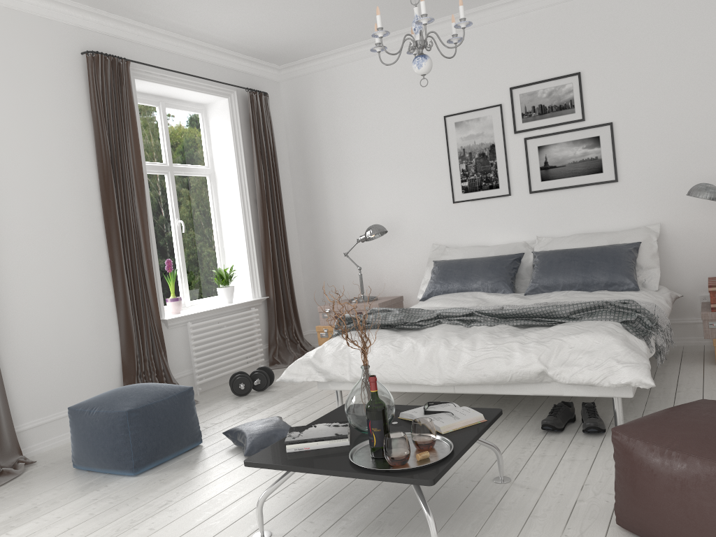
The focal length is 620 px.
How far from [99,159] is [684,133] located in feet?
14.5

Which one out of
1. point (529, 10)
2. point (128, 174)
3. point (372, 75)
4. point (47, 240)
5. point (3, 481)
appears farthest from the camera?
point (372, 75)

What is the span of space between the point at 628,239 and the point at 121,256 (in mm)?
3861

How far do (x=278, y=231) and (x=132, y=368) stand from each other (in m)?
2.13

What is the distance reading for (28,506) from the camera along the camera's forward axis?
3.08 m

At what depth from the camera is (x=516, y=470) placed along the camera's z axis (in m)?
2.83

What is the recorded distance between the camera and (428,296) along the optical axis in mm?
5246

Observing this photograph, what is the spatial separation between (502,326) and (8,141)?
10.9 feet

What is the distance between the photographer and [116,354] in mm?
4566

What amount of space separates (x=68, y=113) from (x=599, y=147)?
4.10m

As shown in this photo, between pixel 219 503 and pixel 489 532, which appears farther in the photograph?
pixel 219 503

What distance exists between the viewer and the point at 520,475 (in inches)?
109

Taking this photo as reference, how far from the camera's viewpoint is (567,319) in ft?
11.6

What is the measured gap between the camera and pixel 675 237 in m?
4.91

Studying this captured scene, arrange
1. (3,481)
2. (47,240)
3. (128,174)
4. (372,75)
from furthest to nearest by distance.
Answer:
1. (372,75)
2. (128,174)
3. (47,240)
4. (3,481)

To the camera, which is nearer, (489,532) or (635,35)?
(489,532)

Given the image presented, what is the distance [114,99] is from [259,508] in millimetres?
3398

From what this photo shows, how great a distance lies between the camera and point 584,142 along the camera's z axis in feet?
16.9

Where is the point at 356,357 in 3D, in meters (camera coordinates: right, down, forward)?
(-0.01, 0.54, 3.74)

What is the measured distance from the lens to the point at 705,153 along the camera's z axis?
4755 mm

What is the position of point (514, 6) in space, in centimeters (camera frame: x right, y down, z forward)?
(134, -225, 532)

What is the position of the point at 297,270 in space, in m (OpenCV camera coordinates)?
(-0.65, 0.03, 6.63)

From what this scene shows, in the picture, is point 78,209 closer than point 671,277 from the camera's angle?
Yes
